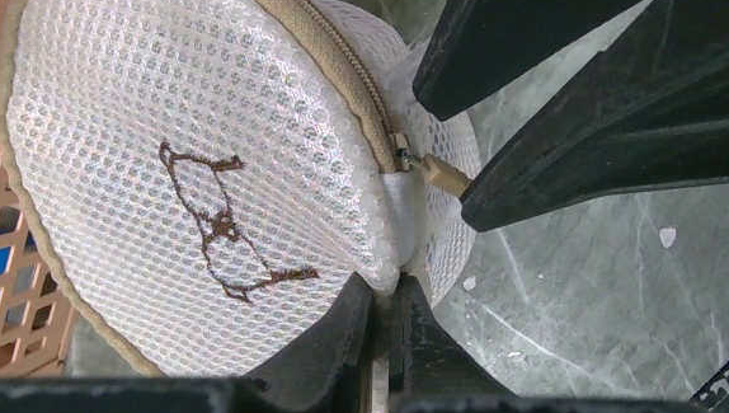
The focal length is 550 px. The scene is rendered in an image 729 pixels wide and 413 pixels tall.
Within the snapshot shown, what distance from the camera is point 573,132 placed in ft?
0.280

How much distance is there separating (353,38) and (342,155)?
0.098 ft

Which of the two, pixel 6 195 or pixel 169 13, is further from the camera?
pixel 6 195

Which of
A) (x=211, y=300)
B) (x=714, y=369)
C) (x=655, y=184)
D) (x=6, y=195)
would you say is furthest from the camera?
(x=714, y=369)

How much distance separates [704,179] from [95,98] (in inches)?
6.27

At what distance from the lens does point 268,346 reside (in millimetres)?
173

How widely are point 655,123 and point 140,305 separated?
17.5 cm

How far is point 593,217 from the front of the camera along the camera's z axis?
0.278 meters

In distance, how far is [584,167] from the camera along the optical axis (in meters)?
0.099

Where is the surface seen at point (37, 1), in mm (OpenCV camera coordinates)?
(-92, -58, 163)

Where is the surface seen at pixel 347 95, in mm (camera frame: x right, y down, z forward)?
(-3, -24, 121)

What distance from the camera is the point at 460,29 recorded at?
0.111 m

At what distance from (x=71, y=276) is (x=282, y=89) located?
5.24 inches

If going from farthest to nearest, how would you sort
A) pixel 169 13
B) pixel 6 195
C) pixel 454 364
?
1. pixel 6 195
2. pixel 169 13
3. pixel 454 364

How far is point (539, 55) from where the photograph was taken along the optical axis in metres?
0.124

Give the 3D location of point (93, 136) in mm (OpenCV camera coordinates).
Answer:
(-82, -21, 174)

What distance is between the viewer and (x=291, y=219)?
14.3 cm

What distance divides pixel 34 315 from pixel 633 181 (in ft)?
0.993

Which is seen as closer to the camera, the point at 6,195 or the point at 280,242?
the point at 280,242

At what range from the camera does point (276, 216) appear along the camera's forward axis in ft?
0.481

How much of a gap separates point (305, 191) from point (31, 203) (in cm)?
12.4

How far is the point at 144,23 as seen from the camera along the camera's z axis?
0.143 metres

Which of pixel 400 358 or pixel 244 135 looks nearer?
pixel 400 358
